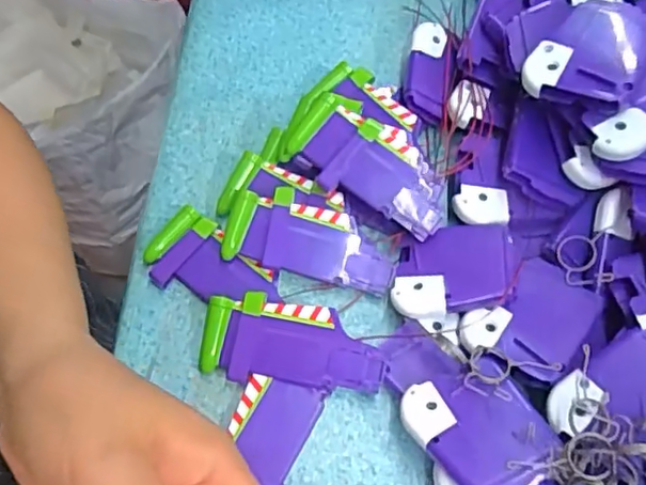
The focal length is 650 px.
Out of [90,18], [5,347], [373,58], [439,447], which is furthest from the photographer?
[90,18]

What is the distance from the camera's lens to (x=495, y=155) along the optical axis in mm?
356

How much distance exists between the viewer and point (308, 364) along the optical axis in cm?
31.7

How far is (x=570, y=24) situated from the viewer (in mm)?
331

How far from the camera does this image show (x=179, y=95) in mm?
398

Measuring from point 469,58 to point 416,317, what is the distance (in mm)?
150

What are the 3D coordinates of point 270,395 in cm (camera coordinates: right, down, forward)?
(-2.6, 7.5, 31.9)

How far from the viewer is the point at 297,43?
1.395 ft

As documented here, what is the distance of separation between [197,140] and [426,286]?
0.537 feet

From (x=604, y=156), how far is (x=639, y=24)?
0.070m

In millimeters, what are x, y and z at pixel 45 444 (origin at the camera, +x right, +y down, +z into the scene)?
(-91, 67, 211)

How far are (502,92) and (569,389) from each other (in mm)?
167

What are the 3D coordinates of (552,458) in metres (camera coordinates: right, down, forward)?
(0.095, 0.090, 0.273)

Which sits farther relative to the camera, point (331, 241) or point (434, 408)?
point (331, 241)

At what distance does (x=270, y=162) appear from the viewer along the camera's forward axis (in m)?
0.360

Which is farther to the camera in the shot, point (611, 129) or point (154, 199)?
point (154, 199)

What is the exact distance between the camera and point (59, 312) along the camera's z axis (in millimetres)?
262

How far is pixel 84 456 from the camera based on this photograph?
206mm

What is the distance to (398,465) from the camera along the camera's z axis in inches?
12.26

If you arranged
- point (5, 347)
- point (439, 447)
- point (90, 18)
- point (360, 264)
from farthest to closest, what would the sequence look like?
point (90, 18) → point (360, 264) → point (439, 447) → point (5, 347)

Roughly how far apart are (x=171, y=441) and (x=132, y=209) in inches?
26.29

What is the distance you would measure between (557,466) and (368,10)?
0.308 metres

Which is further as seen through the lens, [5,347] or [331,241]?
[331,241]
